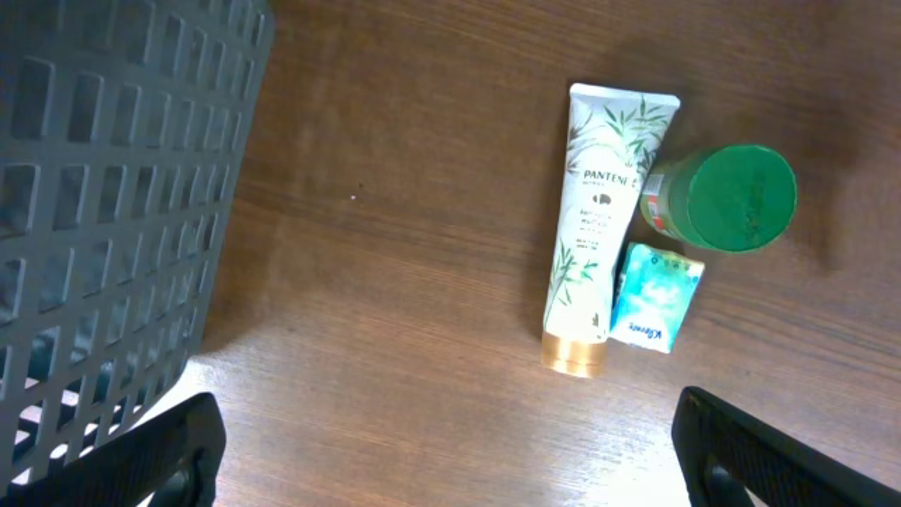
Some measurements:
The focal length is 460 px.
Along the approach axis only, how far from the fingertips to the green-lidded jar at pixel (718,202) (cm)? No need to be exact. Just the number.
19
Along the approach axis only, how far from the fingertips to the tube at pixel (621,119) (cm)? No need to be exact. Just the number.
26
Along the approach axis only, how far from the fingertips to the pale green pouch at pixel (662,275) (cm)? No need to be exact. Just the number.
22
lateral delta fingertips to the green-lidded jar at pixel (718,202)
Give it in cm. No need to be exact.
right 16
What lateral correction lines the TCP up with the tube at pixel (621,119) (cm)? No need to be exact.
right 12
Is the pale green pouch at pixel (662,275) to the gripper's left or to its right?
right
